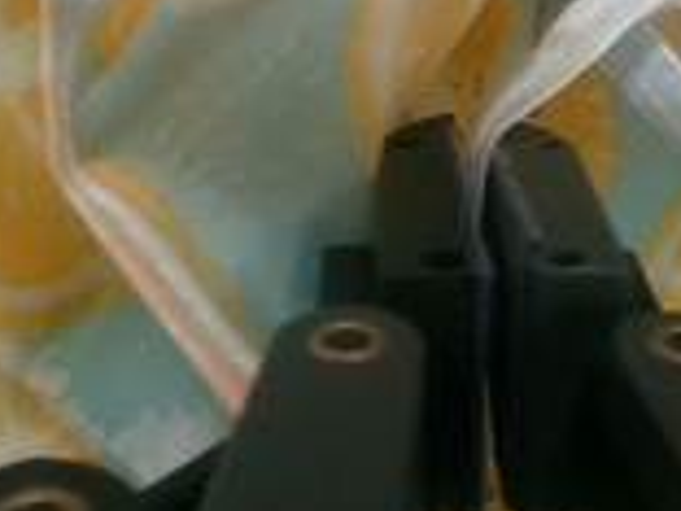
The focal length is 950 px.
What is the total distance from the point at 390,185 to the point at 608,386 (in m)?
0.032

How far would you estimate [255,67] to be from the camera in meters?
0.089

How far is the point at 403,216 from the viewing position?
0.297 feet

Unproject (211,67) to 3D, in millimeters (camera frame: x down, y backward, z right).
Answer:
(-17, -88, -12)

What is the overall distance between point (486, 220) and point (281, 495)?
0.046 metres

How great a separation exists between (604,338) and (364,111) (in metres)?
0.033

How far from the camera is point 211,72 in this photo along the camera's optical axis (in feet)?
0.290

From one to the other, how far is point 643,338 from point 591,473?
0.014 metres

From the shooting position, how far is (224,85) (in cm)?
8.9

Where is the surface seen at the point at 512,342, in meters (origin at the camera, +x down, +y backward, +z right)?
(0.008, -0.083, 0.015)

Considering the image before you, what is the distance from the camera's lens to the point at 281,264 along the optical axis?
0.095m

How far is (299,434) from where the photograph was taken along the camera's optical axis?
66 millimetres

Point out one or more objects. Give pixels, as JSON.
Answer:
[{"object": "hem", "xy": [613, 28]}]

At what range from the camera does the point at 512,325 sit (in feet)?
0.271

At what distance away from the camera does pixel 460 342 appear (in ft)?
0.271
